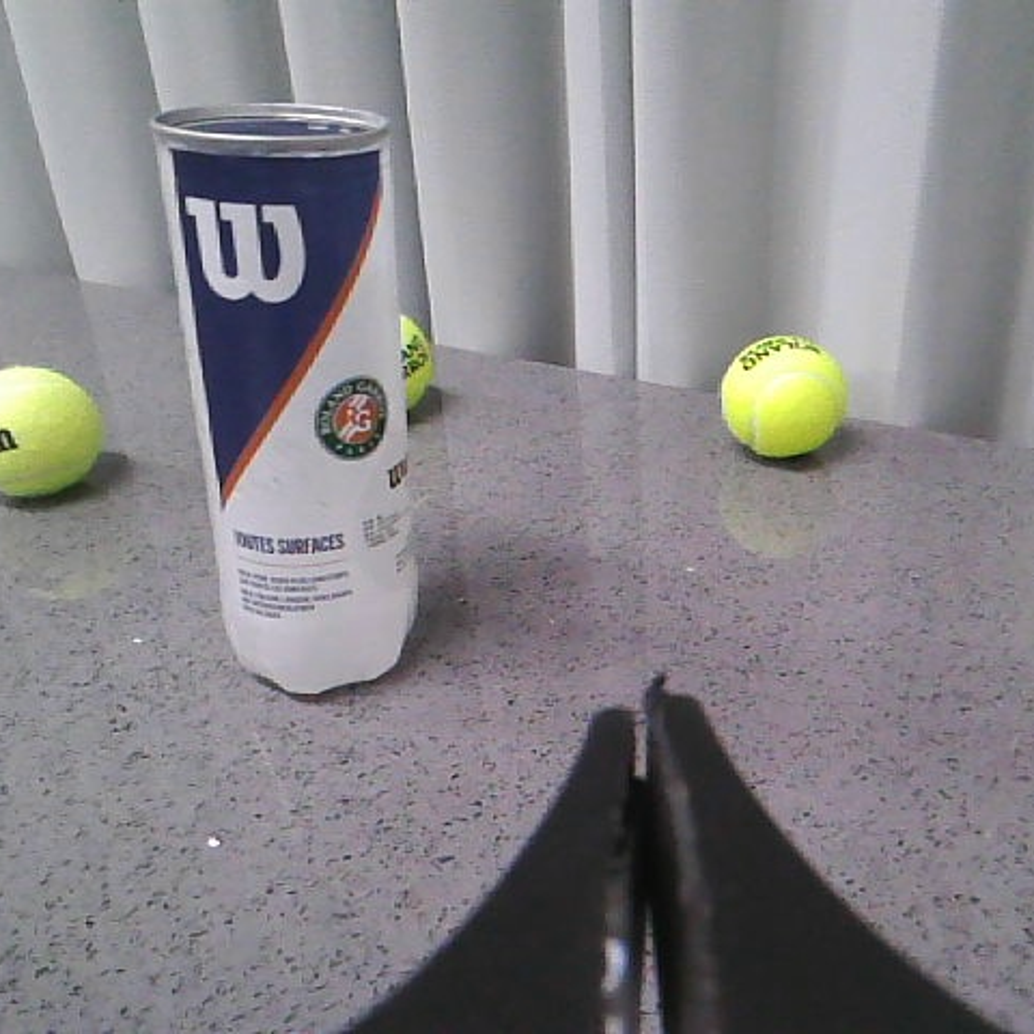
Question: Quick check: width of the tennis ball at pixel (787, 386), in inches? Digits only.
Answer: 2.6

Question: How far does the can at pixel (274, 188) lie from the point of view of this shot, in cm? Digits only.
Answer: 30.9

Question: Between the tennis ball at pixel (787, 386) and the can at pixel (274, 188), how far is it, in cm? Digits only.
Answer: 31.5

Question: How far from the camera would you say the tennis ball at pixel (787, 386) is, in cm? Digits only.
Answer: 56.2

